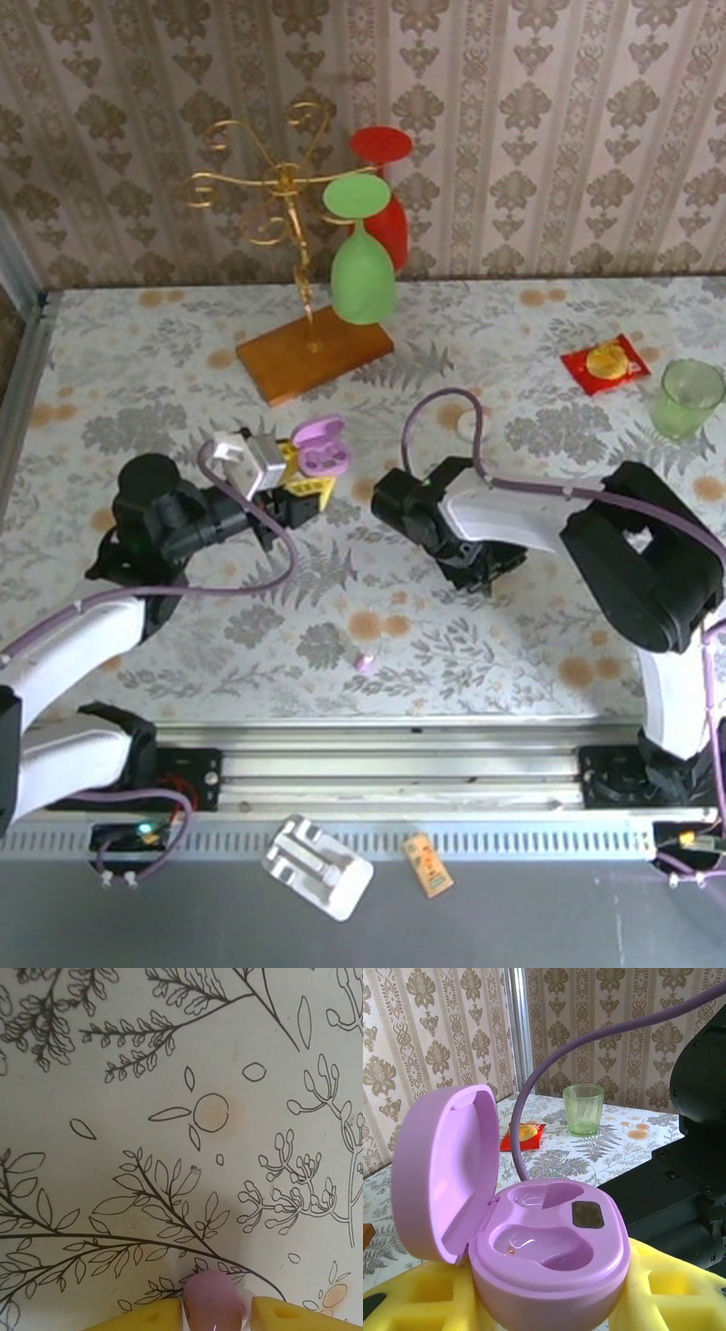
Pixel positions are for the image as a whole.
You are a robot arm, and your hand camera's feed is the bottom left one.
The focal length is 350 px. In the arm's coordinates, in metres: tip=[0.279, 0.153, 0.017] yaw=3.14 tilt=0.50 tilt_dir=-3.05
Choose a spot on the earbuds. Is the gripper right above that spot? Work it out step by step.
Earbuds: at (213, 1309)
Spot straight below the gripper: (218, 1315)
Gap right in the picture: about -0.003 m
Gap up in the picture: about 0.005 m
Picture right, in the arm's axes = (cos(yaw), sin(yaw)) = (cos(3.14), sin(3.14)) = (-1.000, 0.002)
Picture up, in the arm's axes = (-sin(yaw), cos(yaw)) = (-0.002, -1.000)
Move = gap right * picture right + gap up * picture up = -0.003 * (-1.000, 0.002) + 0.005 * (-0.002, -1.000) = (0.003, -0.005) m
Goal = tip + move = (0.279, 0.153) + (0.003, -0.005) = (0.282, 0.148) m
Length of the move = sqrt(0.003^2 + (-0.005)^2) = 0.006 m
Lined up (within 0.02 m)? 0.006 < 0.02, so yes
